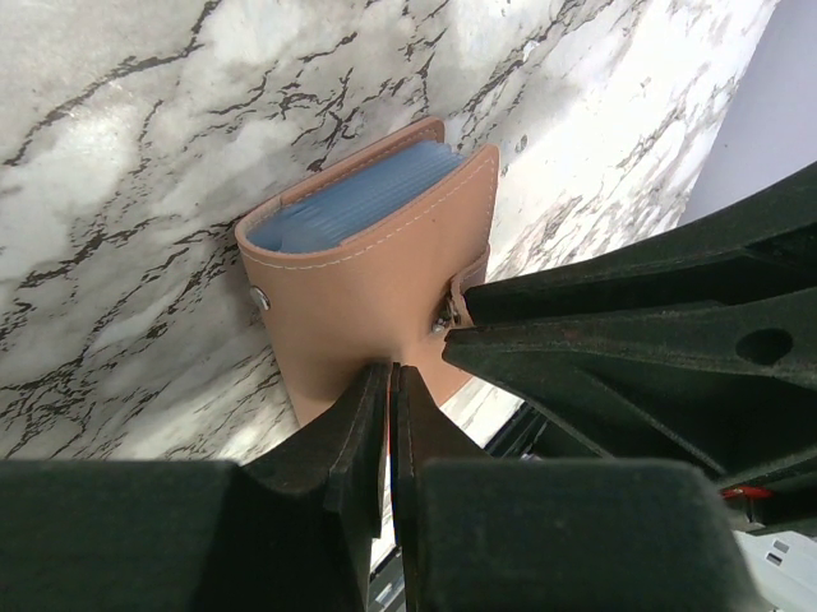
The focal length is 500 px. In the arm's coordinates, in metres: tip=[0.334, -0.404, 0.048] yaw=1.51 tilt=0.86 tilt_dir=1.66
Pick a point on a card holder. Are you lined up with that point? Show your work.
Card holder: at (370, 281)
Going straight down, the gripper lands at: (326, 330)
Offset right in the picture ≈ -0.005 m, ignoring height (the point only appears right of the landing spot because of the viewpoint)
Offset up in the picture ≈ 0.041 m
Picture right, in the arm's axes = (cos(yaw), sin(yaw)) = (cos(1.51), sin(1.51)) = (0.061, 0.998)
Picture up, in the arm's axes = (-sin(yaw), cos(yaw)) = (-0.998, 0.061)
Move = offset right · picture right + offset up · picture up = -0.005 · (0.061, 0.998) + 0.041 · (-0.998, 0.061) = (-0.041, -0.002) m
New position = tip + move = (0.334, -0.404) + (-0.041, -0.002) = (0.293, -0.406) m
Length of the move = √((-0.041)² + (-0.002)²) = 0.041 m
Lined up (within 0.02 m)? 0.041 ≥ 0.02, so no
